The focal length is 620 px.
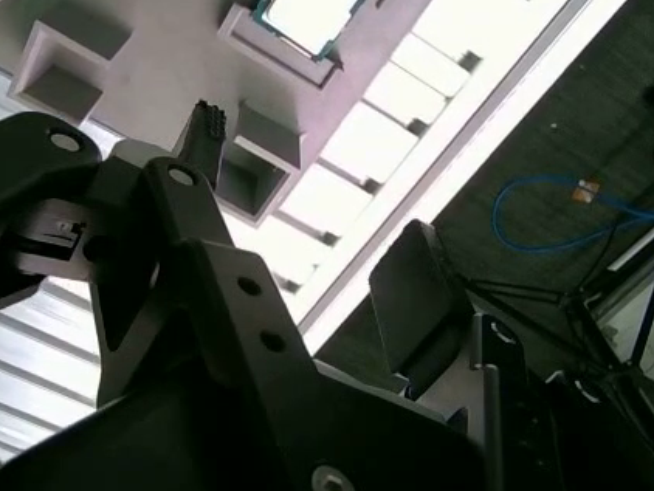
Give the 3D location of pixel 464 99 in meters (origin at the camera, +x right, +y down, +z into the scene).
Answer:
(0.067, -0.072, 0.311)

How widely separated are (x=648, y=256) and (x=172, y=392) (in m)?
1.344

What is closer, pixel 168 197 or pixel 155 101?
pixel 168 197

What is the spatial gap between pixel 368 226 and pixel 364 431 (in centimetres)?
26.8

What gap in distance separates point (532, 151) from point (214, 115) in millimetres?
1230

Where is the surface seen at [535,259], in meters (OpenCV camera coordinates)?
(0.467, 0.031, 1.440)

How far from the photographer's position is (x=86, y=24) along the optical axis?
26.0 cm

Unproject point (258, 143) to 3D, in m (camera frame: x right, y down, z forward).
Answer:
(-0.031, -0.045, 0.271)

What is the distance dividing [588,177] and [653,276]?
0.233 metres

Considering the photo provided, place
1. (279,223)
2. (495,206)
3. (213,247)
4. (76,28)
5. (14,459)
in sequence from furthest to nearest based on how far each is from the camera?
(495,206)
(279,223)
(76,28)
(213,247)
(14,459)

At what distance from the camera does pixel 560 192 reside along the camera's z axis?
134.3 cm

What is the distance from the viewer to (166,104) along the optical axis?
0.966 ft

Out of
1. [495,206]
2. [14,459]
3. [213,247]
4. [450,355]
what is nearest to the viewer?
[14,459]

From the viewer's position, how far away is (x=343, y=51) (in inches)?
11.21

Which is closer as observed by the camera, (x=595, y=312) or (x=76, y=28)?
(x=76, y=28)

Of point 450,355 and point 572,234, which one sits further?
point 572,234

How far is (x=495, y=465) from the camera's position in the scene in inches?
3.34

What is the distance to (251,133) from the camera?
10.79 inches

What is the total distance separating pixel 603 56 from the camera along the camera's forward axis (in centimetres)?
118.2

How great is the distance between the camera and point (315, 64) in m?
0.279

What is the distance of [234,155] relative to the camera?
0.312m

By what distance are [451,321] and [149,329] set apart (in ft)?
0.215

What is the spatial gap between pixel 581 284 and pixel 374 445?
1.404m
